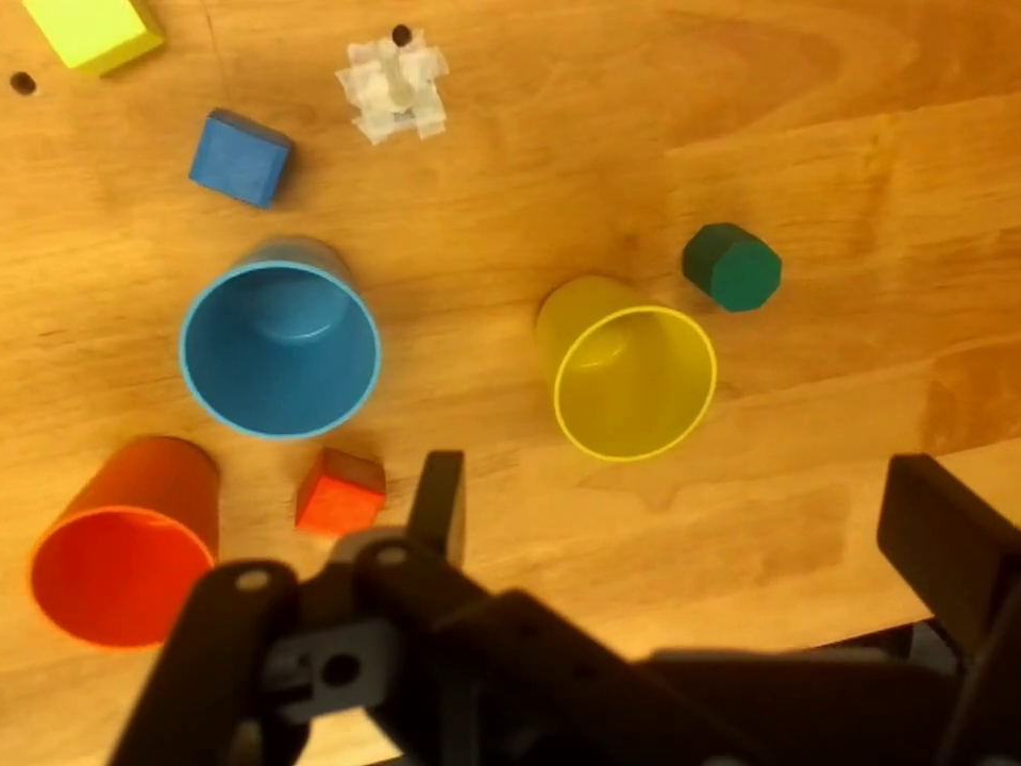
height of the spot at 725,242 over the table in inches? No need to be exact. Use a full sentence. Measured up from the table, the spot at 725,242 is at 1 inch.
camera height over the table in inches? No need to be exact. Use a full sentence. The camera is 15 inches above the table.
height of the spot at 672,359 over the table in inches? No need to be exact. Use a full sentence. Relative to the table, the height of the spot at 672,359 is 2 inches.
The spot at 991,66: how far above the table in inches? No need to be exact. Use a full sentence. The spot at 991,66 is 0 inches above the table.
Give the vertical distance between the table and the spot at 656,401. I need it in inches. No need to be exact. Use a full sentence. Relative to the table, the height of the spot at 656,401 is 2 inches.
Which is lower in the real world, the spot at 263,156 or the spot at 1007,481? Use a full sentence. Of the spot at 263,156 and the spot at 1007,481, the spot at 1007,481 is lower.
